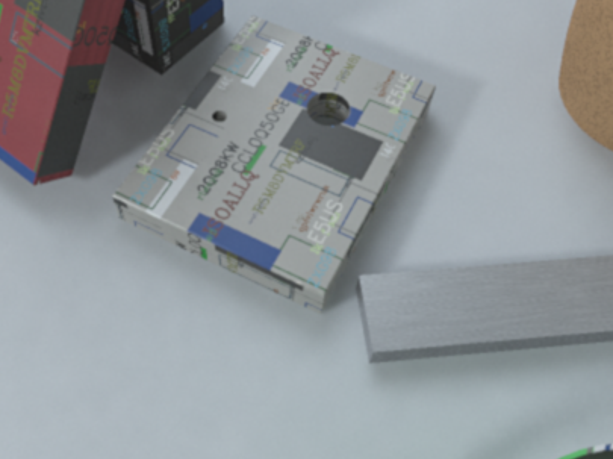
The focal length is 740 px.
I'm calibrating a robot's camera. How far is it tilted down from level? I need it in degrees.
About 59 degrees
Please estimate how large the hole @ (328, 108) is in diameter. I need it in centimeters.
About 2 centimeters
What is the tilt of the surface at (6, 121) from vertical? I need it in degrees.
About 35 degrees
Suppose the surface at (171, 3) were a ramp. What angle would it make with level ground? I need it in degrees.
About 90 degrees
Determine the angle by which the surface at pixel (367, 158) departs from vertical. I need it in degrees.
About 90 degrees
